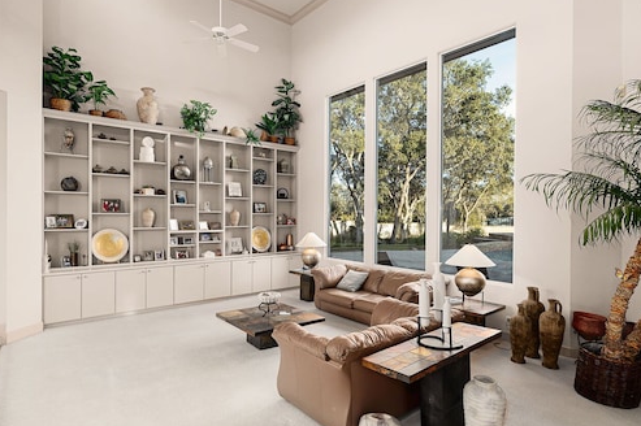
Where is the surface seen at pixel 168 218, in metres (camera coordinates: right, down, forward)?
(-2.47, 0.09, 6.24)

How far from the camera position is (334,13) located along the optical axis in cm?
705

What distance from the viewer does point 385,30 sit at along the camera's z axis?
6.08 meters

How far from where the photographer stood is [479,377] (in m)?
2.54

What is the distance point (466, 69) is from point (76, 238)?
5.99 metres

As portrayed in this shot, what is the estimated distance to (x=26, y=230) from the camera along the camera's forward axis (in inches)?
187

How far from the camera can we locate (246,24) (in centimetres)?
752

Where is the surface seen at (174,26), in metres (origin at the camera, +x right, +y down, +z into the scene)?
(-2.56, -3.29, 6.63)

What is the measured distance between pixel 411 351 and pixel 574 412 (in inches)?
61.2

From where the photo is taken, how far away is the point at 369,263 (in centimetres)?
643

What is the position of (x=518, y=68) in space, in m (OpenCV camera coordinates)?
(2.31, -1.70, 4.50)

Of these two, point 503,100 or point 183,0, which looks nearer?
point 503,100

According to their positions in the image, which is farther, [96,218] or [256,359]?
[96,218]

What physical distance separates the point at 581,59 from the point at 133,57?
6.28 meters

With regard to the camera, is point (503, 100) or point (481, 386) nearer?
point (481, 386)

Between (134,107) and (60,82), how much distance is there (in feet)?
3.79

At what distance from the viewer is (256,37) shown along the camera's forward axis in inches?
302

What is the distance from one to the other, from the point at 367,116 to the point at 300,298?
3.31 metres

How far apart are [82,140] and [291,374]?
4737 mm

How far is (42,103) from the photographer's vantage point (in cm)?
495

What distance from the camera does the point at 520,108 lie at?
4.48 metres

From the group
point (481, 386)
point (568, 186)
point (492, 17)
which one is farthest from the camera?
point (492, 17)

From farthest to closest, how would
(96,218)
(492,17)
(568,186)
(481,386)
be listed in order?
(96,218)
(492,17)
(568,186)
(481,386)
